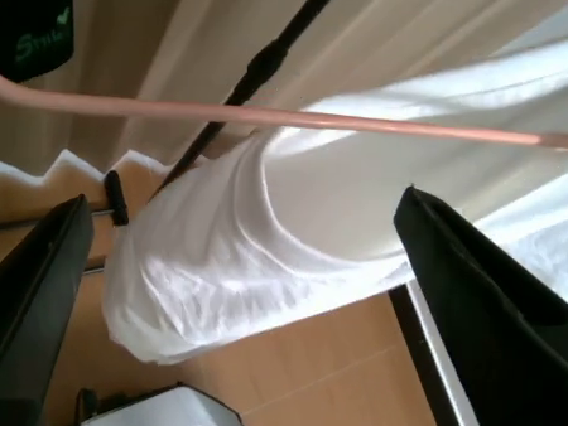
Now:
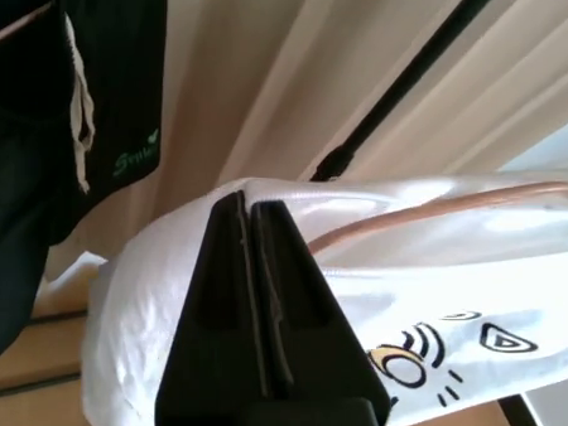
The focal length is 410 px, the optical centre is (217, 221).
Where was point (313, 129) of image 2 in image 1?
[250, 31]
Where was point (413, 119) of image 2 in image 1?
[353, 30]
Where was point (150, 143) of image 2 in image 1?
[60, 24]
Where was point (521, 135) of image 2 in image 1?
[452, 62]
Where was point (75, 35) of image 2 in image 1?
out of view
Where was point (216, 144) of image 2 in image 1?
[142, 38]
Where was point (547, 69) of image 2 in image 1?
out of view
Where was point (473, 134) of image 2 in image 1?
[409, 55]
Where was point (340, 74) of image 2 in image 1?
out of view
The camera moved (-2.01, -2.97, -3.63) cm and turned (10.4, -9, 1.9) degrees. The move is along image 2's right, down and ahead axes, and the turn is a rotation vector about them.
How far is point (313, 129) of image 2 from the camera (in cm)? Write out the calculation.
Match in image 1: (250, 31)
Lens distortion: small
Corrected for the turn = (250, 31) rotated by (-10.4, 9, -1.9) degrees = (307, 110)
Parallax in y = 110 - 129 = -19 px
Pixels from centre = 110 - 221 = -111 px
Depth = (focal length * move down - pixels from centre * move ahead) / parallax = (410 * (-2.97) - (-111) * (-3.63)) / (-19) = (-1217.7 - 402.93) / (-19) = -1620.63 / (-19) = 85.3 cm
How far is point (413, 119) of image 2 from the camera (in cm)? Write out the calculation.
Match in image 1: (353, 30)
Lens distortion: small
Corrected for the turn = (353, 30) rotated by (-10.4, 9, -1.9) degrees = (412, 100)
Parallax in y = 100 - 119 = -19 px
Pixels from centre = 100 - 221 = -121 px
Depth = (focal length * move down - pixels from centre * move ahead) / parallax = (410 * (-2.97) - (-121) * (-3.63)) / (-19) = (-1217.7 - 439.23) / (-19) = -1656.93 / (-19) = 87.2 cm
